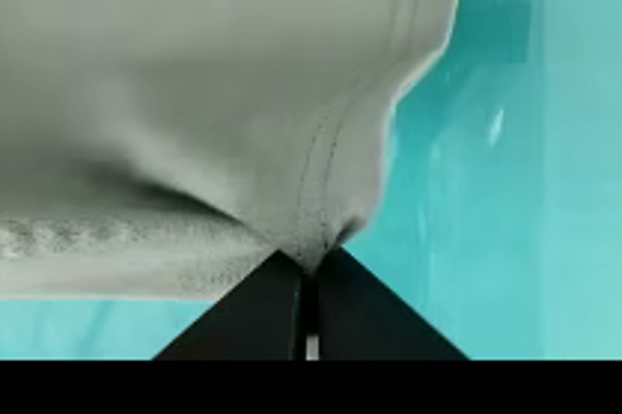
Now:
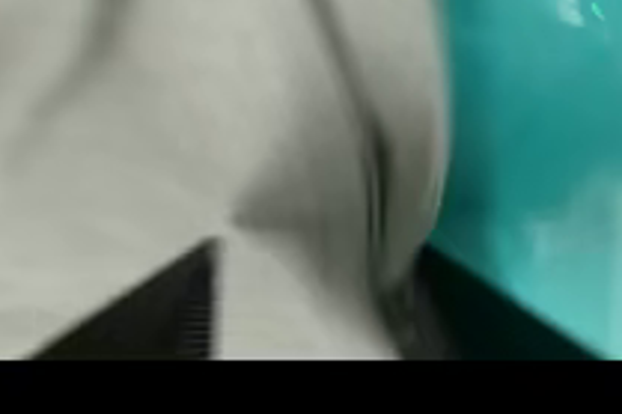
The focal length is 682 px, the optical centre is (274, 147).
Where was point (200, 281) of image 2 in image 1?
on the gripper
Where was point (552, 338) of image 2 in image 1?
on the gripper
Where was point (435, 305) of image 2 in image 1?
on the gripper
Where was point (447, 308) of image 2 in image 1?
on the gripper
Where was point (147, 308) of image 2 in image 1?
on the gripper
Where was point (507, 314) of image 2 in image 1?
on the gripper
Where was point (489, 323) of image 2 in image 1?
on the gripper
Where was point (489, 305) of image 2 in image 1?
on the gripper
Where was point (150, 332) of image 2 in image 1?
on the gripper
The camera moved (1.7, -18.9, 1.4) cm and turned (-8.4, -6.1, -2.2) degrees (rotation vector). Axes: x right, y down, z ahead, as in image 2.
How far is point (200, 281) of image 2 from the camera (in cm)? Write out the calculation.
Same point in image 1: it moves with the camera, so can't triangulate
Estimated depth ≈ 14.4 cm
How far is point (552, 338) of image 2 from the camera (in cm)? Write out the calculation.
Same point in image 1: it moves with the camera, so can't triangulate
Estimated depth ≈ 11.2 cm
